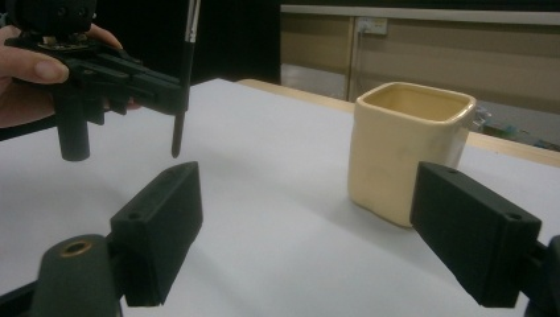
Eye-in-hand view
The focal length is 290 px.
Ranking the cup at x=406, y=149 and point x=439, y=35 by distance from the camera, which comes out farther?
Point x=439, y=35.
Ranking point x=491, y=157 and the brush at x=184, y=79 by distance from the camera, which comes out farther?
Point x=491, y=157.
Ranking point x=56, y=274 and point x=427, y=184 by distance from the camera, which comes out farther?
Point x=427, y=184.
